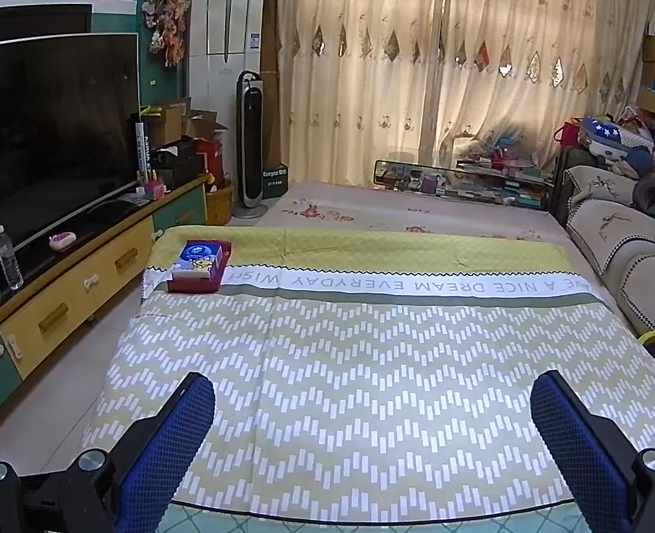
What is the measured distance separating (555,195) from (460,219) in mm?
814

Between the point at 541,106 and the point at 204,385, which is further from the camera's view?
the point at 541,106

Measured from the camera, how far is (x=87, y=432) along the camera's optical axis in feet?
0.85

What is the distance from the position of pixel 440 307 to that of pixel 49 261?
4.849 feet

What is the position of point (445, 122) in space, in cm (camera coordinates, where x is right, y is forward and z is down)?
(88.1, 275.5, -111.0)

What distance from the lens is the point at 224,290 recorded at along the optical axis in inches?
17.83

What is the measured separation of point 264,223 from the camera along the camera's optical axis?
6.837ft

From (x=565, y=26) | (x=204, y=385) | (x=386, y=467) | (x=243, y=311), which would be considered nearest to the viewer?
(x=204, y=385)

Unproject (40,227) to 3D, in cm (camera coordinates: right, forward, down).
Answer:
(-131.1, 141.8, -17.8)

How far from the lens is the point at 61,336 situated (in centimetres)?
131.5

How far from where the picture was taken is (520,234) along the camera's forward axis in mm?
2041

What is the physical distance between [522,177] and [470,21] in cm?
122.5

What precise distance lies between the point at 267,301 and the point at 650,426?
425mm

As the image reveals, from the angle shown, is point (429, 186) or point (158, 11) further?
point (429, 186)

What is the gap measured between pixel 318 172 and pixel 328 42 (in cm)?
107.8

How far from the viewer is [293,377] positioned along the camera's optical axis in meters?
0.33

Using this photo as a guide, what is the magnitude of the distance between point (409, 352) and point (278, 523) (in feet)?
0.68

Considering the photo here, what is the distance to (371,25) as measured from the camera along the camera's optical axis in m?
2.50

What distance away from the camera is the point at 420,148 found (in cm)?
289.6

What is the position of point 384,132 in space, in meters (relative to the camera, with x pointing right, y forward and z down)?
(0.426, 2.889, -1.040)

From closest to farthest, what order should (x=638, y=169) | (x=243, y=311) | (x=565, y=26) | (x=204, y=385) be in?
(x=204, y=385), (x=243, y=311), (x=638, y=169), (x=565, y=26)

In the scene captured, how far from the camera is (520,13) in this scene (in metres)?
2.15
